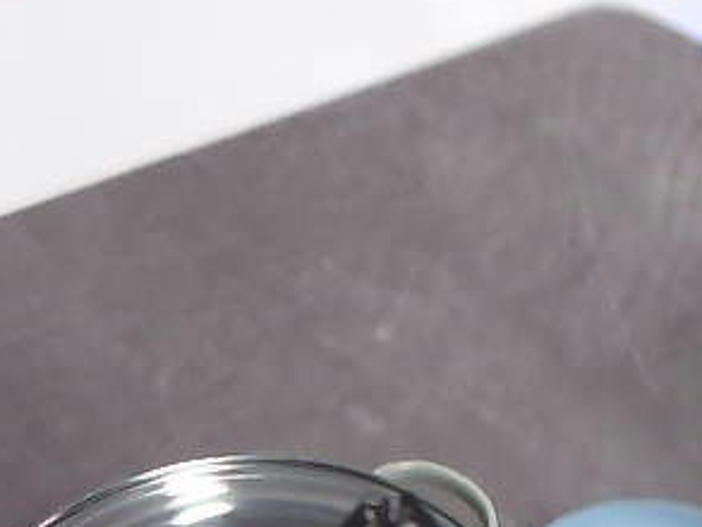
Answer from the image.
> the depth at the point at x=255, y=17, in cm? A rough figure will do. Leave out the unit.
93
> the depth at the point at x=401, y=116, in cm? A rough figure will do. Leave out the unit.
101
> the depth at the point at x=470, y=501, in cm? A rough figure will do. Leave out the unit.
54
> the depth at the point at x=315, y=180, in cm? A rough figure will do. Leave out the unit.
91
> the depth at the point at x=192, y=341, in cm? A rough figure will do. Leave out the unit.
75
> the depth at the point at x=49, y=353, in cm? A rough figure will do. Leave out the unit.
73
